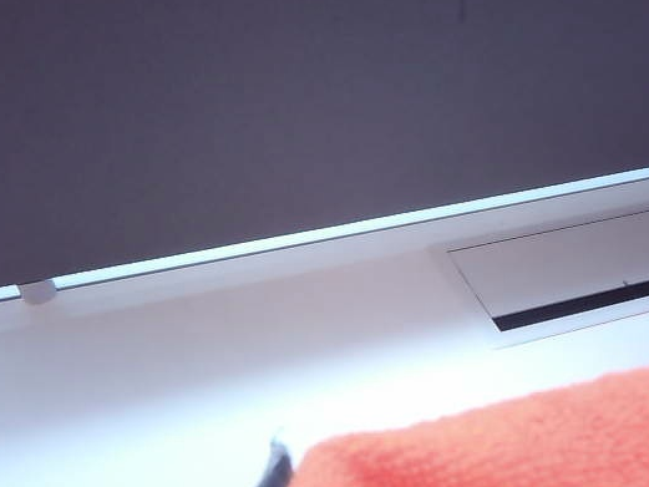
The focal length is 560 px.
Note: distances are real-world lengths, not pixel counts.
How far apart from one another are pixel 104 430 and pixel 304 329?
0.467 feet

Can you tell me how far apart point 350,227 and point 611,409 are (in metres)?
0.403

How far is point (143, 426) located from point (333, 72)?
0.836 ft

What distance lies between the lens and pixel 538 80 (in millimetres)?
426

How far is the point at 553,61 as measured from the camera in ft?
1.376

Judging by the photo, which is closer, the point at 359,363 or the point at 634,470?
the point at 634,470

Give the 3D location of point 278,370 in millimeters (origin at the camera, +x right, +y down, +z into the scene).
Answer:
(-31, 86, 382)

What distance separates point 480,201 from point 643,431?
430 mm

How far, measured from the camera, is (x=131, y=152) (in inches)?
14.81

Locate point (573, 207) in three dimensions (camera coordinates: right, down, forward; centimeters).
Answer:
(23.1, -3.4, 51.5)

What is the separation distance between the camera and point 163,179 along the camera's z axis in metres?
0.394

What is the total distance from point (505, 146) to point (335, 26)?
0.595 feet

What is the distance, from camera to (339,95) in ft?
1.277

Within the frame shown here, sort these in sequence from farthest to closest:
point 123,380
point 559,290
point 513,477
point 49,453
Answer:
point 559,290 → point 123,380 → point 49,453 → point 513,477

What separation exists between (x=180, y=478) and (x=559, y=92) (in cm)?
38.4

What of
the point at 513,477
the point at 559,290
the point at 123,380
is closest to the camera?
the point at 513,477

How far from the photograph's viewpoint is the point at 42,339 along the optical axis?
40.8cm

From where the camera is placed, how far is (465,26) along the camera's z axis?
0.383 metres

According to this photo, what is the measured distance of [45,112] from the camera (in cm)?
34.6

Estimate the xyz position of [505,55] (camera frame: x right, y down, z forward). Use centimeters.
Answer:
(13.0, -13.5, 40.4)

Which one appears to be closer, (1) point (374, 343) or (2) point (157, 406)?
(2) point (157, 406)

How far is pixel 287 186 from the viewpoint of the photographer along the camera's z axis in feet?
1.394

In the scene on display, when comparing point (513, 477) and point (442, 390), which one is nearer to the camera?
point (513, 477)
